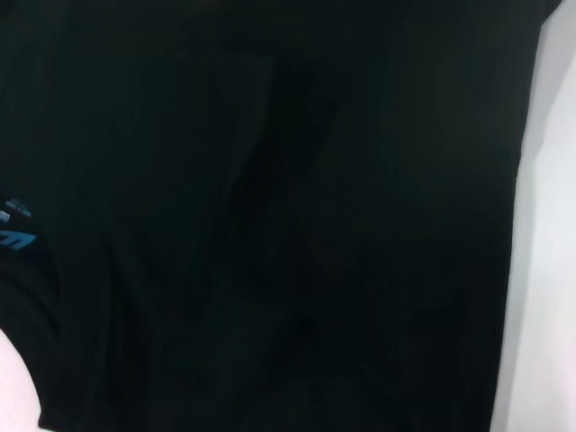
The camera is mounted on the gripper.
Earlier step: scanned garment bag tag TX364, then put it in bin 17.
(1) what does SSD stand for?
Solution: solid-state drive
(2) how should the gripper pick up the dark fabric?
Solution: Pinch it gently at an edge or fold and lift slowly so it doesn't bunch up.
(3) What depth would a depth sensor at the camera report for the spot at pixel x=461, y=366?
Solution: approximately 194 millimeters
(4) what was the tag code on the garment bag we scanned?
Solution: TX364
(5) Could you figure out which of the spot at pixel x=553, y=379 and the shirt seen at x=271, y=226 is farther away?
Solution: the shirt seen at x=271, y=226
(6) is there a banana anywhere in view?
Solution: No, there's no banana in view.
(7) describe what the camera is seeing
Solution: A close-up of black cloth, likely a garment, on a pale surface, with a bit of blue and light printing at the left edge.
